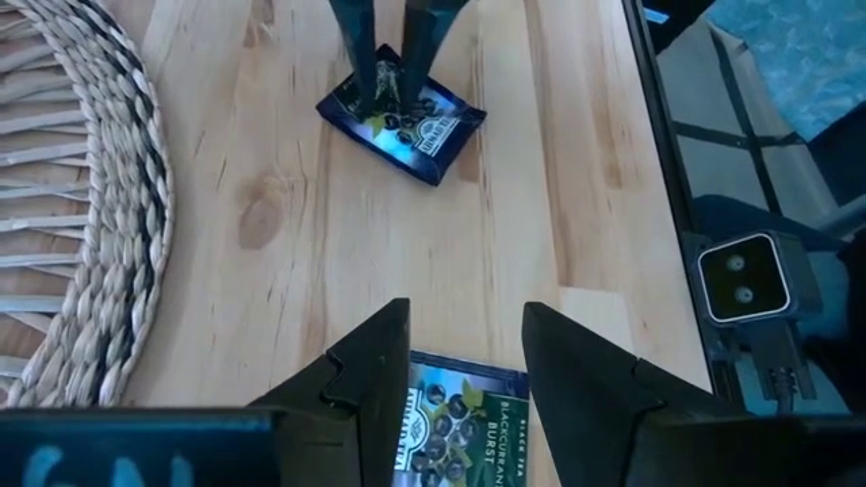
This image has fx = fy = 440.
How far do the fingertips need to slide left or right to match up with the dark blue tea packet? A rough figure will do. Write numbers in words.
Left by two centimetres.
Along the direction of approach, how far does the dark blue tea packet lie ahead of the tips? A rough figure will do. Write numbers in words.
Fourteen centimetres.
